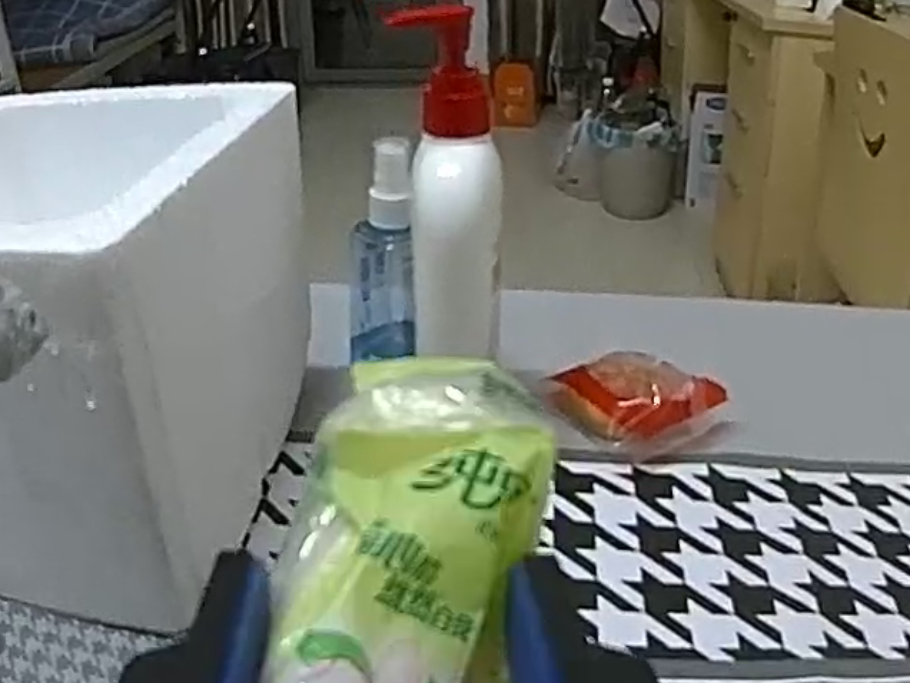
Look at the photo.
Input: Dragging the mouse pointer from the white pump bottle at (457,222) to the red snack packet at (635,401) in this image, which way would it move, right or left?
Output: right
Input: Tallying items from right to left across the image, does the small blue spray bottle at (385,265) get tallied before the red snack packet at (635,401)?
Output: no
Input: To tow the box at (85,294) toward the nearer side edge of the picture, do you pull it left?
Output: yes
